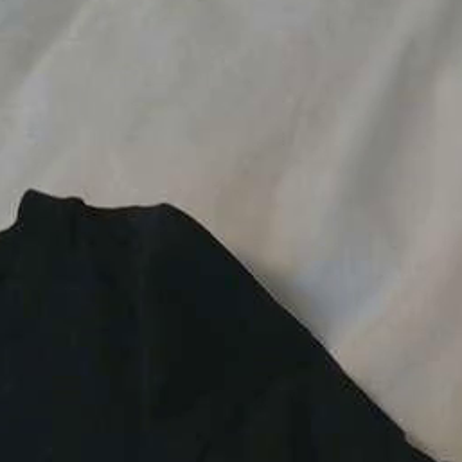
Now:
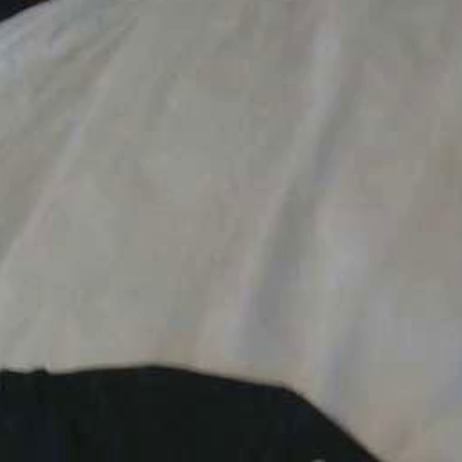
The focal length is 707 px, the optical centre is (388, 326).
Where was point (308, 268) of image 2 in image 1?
[424, 142]
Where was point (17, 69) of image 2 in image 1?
out of view
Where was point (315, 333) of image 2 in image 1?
[428, 222]
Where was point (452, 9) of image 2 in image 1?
out of view
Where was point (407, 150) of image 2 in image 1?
out of view
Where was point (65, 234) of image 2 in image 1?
[115, 48]
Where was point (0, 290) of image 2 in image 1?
[31, 98]
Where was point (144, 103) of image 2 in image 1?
out of view
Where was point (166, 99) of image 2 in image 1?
out of view
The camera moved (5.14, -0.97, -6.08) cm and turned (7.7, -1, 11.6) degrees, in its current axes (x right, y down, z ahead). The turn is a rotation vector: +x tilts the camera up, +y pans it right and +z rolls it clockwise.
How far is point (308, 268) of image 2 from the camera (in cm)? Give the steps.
Match in image 1: (424, 142)
Lens distortion: small
Without the rotation = (424, 142) rotated by (-7.7, 1, -11.6) degrees = (408, 235)
Disparity in x = 408 - 308 = 100 px
Pixels from centre = 408 - 388 = 20 px
Depth = (focal length * move right - pixels from centre * move ahead) / disparity = (707 * 5.14 - 20 * (-6.08)) / 100 = (3633.98 - (-121.6)) / 100 = 3755.58 / 100 = 37.6 cm
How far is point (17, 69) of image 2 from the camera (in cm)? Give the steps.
Match in image 1: out of view, so can't triangulate
Depth ~ 98.9 cm
